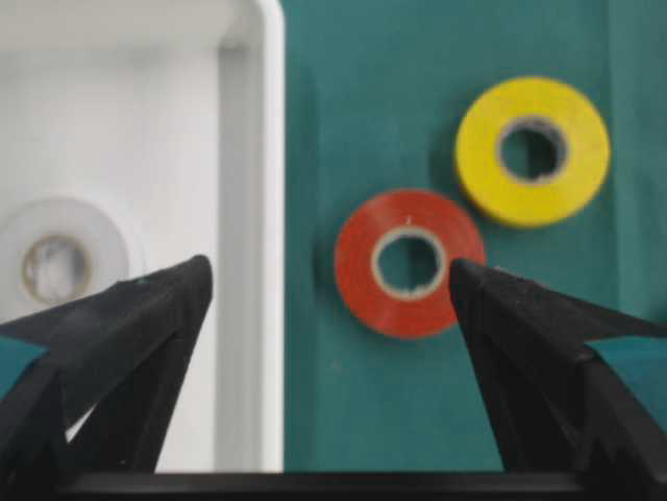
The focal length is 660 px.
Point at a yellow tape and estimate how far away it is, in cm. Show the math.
Position in the image: (543, 104)
Endpoints: (463, 186), (601, 117)
Size in pixels = √((601 - 463)² + (186 - 117)²) = 154 px
Physical size ≈ 7.7 cm
Distance = focal length × physical size / size in pixels = 660 × 7.7 / 154 = 33.0 cm
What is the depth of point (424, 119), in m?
0.357
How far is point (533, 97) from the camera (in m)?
0.335
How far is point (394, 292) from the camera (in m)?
0.332
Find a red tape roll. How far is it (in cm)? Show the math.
Position in the image: (415, 313)
Endpoints: (373, 329), (437, 195)
Size in pixels = √((437 - 373)² + (329 - 195)²) = 148 px
Physical size ≈ 7.4 cm
Distance = focal length × physical size / size in pixels = 660 × 7.4 / 148 = 33.0 cm
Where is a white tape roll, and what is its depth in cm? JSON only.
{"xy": [64, 249], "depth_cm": 34.5}
